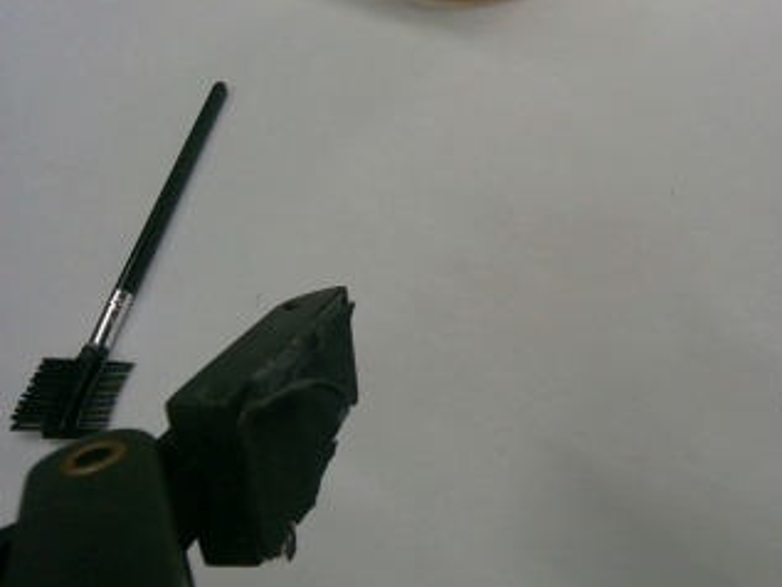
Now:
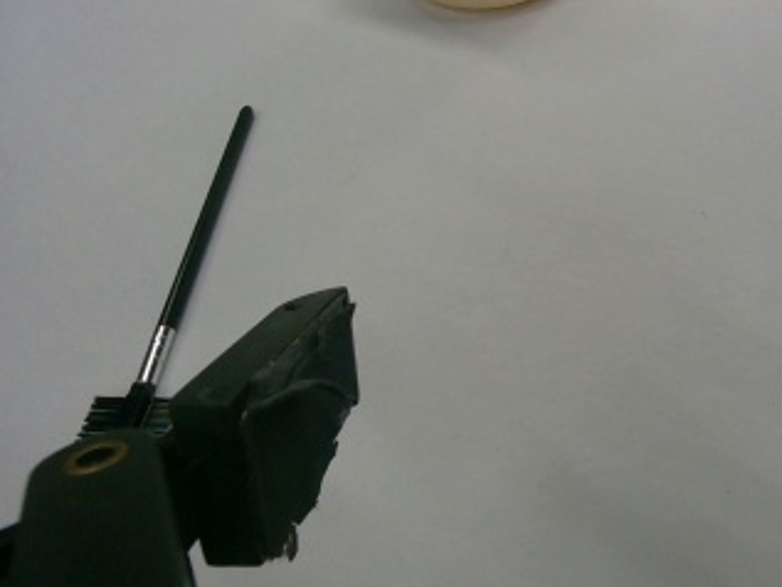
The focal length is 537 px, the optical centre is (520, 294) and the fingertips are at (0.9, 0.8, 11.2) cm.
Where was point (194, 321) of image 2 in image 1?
[154, 287]
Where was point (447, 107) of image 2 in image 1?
[423, 89]
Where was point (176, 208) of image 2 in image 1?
[139, 178]
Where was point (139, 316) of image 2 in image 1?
[94, 280]
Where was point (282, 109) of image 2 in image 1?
[256, 86]
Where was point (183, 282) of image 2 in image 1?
[144, 249]
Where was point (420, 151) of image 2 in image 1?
[394, 131]
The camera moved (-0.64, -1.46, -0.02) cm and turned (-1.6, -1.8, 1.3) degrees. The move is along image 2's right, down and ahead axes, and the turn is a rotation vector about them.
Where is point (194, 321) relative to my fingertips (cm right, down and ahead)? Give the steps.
Same point in image 1: (154, 287)
Lens distortion: small
Without the rotation = (154, 287) rotated by (1.6, 1.8, -1.3) degrees = (178, 280)
Shift in y = 280 - 321 = -41 px
Pixels from centre = 280 - 294 = -14 px
Depth = (focal length × move down - pixels from centre × move ahead) / shift = (537 × (-1.46) - (-14) × (-0.02)) / (-41) = (-784.02 - 0.28) / (-41) = -784.3 / (-41) = 19.1 cm
Right of the camera = (x - centre x) × depth / focal length = (194 - 520) × 19.1 / 537 = -11.6 cm
Down from the camera = (y - centre y) × depth / focal length = (321 - 294) × 19.1 / 537 = 1.0 cm
Offset = (right, down, depth) - fingertips = (-11.6, 1.0, 19.1) - (0.9, 0.8, 11.2) = (-12.5, 0.2, 7.9) cm
Between the fingers? no
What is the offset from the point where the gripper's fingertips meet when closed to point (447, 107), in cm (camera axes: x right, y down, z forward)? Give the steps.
Same point in image 1: (423, 89)
Lens distortion: small
Without the rotation = (423, 89) rotated by (1.6, 1.8, -1.3) degrees = (435, 75)
Shift in y = 75 - 107 = -32 px
Pixels from centre = 75 - 294 = -219 px
Depth = (focal length × move down - pixels from centre × move ahead) / shift = (537 × (-1.46) - (-219) × (-0.02)) / (-32) = (-784.02 - 4.38) / (-32) = -788.4 / (-32) = 24.6 cm
Right of the camera = (x - centre x) × depth / focal length = (447 - 520) × 24.6 / 537 = -3.3 cm
Down from the camera = (y - centre y) × depth / focal length = (107 - 294) × 24.6 / 537 = -8.6 cm
Offset = (right, down, depth) - fingertips = (-3.3, -8.6, 24.6) - (0.9, 0.8, 11.2) = (-4.2, -9.4, 13.4) cm
Between the fingers? no
